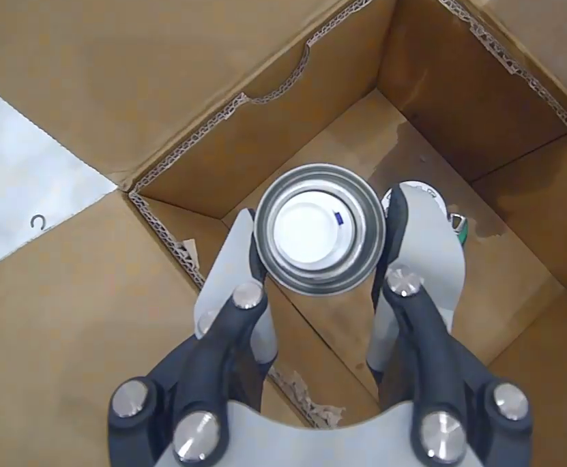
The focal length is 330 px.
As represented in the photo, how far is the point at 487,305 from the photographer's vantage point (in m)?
0.308

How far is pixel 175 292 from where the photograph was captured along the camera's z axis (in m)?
0.187

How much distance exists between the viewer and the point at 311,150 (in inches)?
13.28

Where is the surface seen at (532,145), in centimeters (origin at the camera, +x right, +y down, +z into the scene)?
(17.5, -5.9, 20.2)

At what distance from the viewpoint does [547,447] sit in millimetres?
199

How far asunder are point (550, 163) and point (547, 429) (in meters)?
0.184

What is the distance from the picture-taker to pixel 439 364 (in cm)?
6.6

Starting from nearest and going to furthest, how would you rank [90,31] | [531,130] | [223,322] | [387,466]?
[387,466] → [223,322] → [90,31] → [531,130]

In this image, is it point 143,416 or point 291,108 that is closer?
point 143,416

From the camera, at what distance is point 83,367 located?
0.182 metres

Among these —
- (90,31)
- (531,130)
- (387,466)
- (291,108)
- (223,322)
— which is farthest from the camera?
(291,108)

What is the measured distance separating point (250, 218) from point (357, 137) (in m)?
0.251

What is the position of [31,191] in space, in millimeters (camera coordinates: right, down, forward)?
(-279, -46, 393)

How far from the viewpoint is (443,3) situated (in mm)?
183

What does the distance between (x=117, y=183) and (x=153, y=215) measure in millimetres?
27

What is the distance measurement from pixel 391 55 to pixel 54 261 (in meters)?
0.284

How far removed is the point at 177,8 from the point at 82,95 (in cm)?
6.3

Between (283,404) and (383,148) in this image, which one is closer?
(283,404)

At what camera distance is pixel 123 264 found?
19.1cm

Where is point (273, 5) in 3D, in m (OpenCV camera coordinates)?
(-0.008, -0.128, 0.173)

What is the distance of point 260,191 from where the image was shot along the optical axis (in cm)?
34.5

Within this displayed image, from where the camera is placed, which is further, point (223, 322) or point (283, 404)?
point (283, 404)

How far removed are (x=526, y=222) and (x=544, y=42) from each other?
0.175 meters
